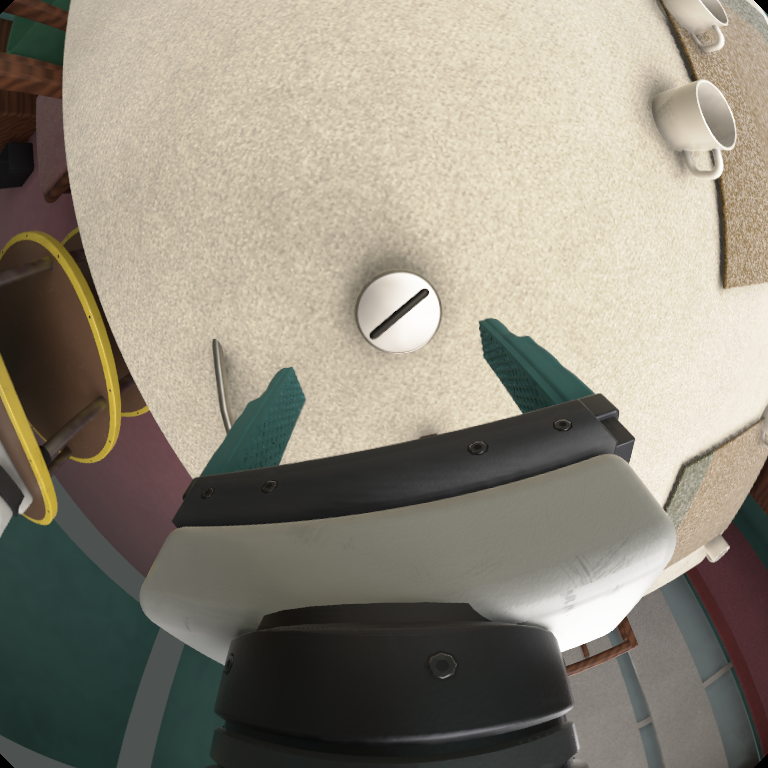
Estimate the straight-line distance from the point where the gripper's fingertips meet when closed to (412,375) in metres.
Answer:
0.154

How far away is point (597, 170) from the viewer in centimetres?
22.9

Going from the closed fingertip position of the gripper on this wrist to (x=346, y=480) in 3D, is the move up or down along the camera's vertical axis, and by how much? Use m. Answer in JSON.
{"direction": "down", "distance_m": 0.035}

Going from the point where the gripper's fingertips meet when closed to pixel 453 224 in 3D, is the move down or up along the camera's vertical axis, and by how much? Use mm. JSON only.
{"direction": "up", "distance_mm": 134}

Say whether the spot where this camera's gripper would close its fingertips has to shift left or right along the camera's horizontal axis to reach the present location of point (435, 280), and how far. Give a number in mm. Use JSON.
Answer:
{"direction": "right", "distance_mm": 46}

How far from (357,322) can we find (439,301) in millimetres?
72

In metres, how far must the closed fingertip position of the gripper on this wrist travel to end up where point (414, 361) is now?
0.147

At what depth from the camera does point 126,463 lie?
1436 mm

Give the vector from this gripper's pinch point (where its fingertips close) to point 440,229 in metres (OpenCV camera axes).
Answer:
(0.050, -0.129, 0.084)

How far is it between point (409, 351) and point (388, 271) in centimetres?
7.3

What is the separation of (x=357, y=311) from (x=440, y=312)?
0.070m

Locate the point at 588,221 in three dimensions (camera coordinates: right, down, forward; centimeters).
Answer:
(21.2, -16.8, 25.6)

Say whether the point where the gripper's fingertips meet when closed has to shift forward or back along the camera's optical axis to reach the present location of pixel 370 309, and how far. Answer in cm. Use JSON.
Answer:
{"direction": "forward", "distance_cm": 7.9}

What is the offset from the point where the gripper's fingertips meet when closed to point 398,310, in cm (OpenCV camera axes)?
(1.0, -4.8, 7.9)

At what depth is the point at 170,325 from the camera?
307 millimetres

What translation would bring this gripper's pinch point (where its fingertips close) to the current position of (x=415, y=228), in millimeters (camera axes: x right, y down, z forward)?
(26, -129, 84)

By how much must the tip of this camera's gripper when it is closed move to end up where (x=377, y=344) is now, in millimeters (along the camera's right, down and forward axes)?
(-8, -21, 93)

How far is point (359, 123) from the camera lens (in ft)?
0.730

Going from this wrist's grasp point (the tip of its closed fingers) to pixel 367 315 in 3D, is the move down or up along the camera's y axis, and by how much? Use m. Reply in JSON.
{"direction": "up", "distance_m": 0.045}

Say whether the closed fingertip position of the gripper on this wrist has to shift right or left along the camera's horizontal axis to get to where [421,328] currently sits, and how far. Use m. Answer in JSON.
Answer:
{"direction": "right", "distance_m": 0.030}
